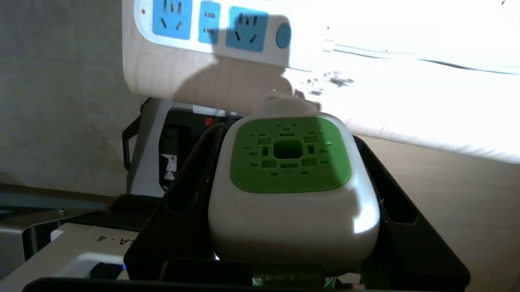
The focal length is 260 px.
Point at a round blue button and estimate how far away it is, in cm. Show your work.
Position in the image: (284, 29)
Edges: (283, 23), (283, 48)
Size in pixels = 48 - 23 = 25 px
Actual size: about 2.0 cm
Distance = focal length * actual size / size in pixels = 260 * 2.0 / 25 = 20.8 cm
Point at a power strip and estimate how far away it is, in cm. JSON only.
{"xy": [266, 31], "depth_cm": 22.7}
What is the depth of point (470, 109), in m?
0.27
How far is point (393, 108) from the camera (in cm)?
27.1
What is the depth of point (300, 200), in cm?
6.9
